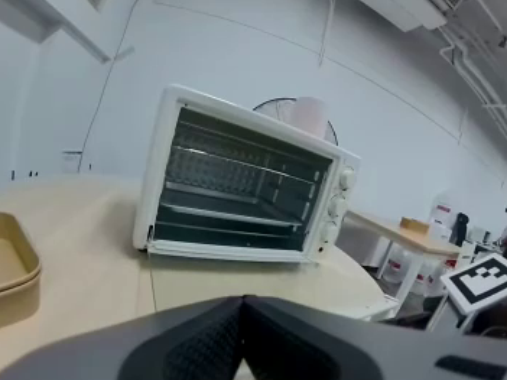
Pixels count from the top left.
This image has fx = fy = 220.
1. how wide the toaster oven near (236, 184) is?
~10.0 inches
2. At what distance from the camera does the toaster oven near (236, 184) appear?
~24.3 inches
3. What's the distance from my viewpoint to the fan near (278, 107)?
~55.3 inches
